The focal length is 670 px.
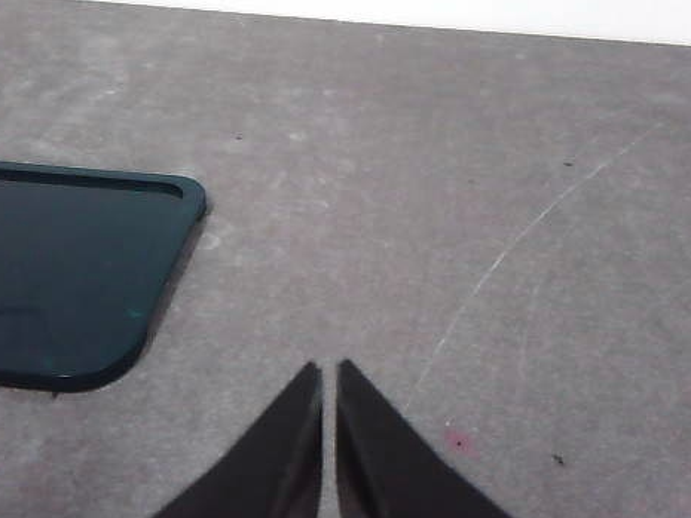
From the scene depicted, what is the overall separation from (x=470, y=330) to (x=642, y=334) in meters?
0.081

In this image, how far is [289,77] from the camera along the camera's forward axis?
1.803ft

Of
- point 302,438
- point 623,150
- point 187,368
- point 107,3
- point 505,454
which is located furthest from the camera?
point 107,3

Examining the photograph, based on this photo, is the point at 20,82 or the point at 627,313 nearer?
the point at 627,313

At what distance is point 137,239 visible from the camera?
1.134ft

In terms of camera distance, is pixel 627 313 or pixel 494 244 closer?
pixel 627 313

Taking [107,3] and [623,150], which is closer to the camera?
[623,150]

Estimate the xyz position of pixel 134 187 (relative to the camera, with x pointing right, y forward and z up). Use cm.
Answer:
(-12.3, 38.7, 4.2)

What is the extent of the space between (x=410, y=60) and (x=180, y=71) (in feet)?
0.676

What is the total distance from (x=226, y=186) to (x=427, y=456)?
331mm

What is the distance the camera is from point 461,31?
26.70 inches

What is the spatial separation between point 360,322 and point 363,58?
35.6 cm

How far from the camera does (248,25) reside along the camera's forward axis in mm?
652

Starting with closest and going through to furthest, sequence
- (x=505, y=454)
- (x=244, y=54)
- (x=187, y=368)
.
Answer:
(x=505, y=454)
(x=187, y=368)
(x=244, y=54)

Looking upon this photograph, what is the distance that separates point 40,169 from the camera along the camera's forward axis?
0.391 m

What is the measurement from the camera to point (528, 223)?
0.391 m

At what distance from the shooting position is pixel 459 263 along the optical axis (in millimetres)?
353

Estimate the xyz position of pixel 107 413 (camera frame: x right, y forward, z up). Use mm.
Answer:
(-91, 258, -59)

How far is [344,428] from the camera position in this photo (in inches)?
4.04

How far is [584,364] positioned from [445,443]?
81 millimetres

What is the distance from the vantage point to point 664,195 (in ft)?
1.407

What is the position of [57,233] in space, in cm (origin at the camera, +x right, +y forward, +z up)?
(-15.0, 34.6, 1.3)

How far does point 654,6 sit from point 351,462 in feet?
2.285
